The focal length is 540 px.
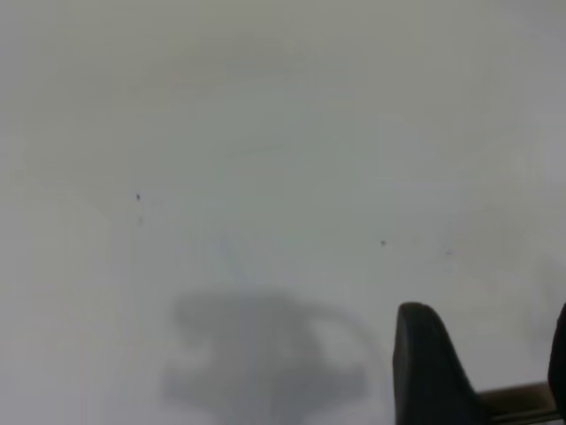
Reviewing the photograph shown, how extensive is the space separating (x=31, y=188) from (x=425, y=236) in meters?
0.339

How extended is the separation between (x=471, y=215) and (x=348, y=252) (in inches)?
4.39

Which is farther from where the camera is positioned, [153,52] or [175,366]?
[153,52]

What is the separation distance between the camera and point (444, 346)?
0.339ft

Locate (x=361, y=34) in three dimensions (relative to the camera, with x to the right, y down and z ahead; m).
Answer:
(0.065, -0.165, 0.489)

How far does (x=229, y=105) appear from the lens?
18.84 inches

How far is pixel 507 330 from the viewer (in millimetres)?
454

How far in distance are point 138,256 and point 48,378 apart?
0.120 m

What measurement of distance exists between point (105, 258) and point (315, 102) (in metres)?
0.225

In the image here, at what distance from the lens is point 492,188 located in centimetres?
47.1

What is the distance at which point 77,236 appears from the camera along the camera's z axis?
1.510 feet

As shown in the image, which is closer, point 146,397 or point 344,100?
point 146,397

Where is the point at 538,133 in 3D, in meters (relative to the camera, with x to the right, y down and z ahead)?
(0.217, -0.075, 0.477)

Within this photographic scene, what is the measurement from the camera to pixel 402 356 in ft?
0.362

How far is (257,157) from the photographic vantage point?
0.472 meters

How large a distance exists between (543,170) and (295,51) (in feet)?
0.787

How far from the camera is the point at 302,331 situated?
1.480 ft

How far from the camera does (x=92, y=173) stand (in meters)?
0.468

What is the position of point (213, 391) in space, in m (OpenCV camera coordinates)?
(-0.061, 0.141, 0.443)

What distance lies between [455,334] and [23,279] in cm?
36.2
